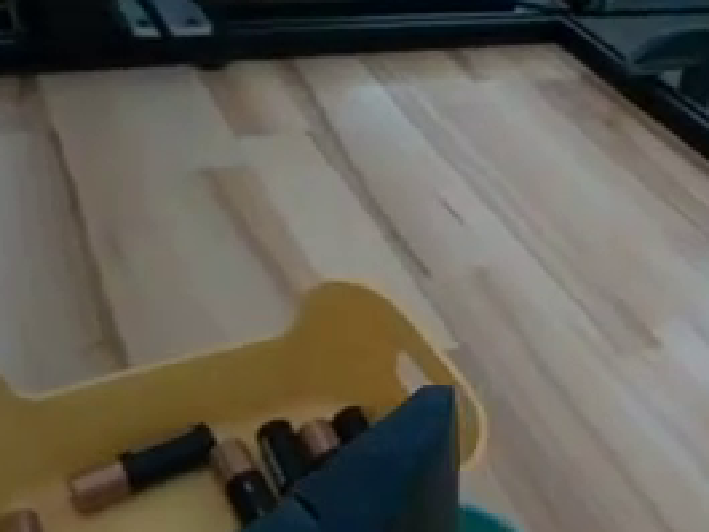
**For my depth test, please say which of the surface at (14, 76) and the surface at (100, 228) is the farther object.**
The surface at (14, 76)

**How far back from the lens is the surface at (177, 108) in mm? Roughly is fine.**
548 millimetres

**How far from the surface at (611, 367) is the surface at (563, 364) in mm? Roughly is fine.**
23 millimetres

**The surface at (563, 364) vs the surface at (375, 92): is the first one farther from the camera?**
No

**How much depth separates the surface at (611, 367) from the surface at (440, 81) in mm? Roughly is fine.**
230 millimetres

